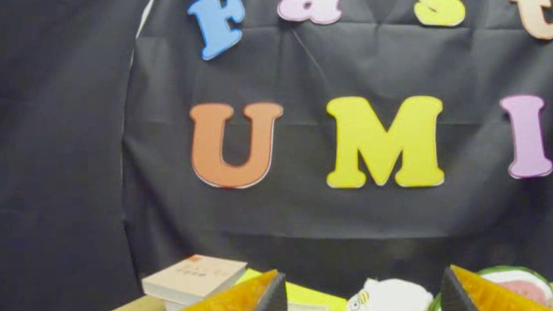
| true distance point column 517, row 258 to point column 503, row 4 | 103.2 cm |
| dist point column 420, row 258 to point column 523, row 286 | 37.1 cm |
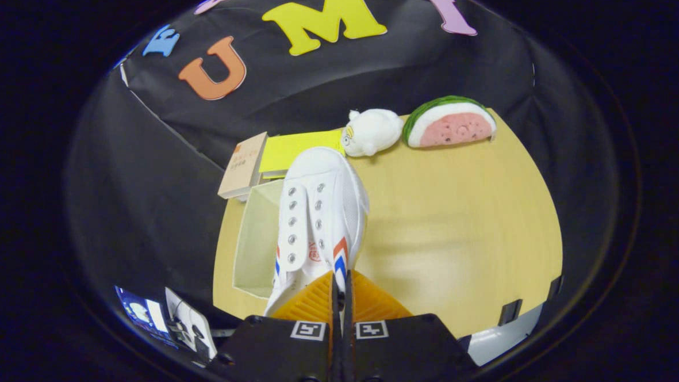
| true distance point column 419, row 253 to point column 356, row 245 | 28.5 cm |
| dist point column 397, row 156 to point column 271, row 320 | 54.3 cm |
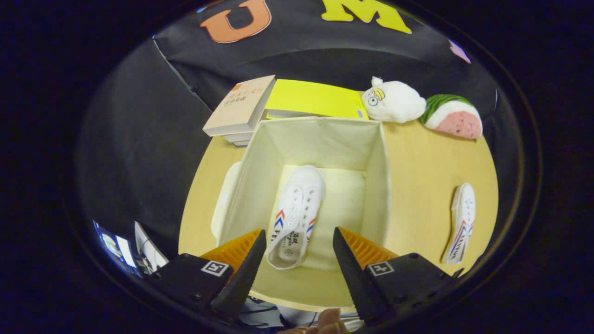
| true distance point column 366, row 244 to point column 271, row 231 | 21.9 cm |
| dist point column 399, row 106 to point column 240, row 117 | 40.2 cm |
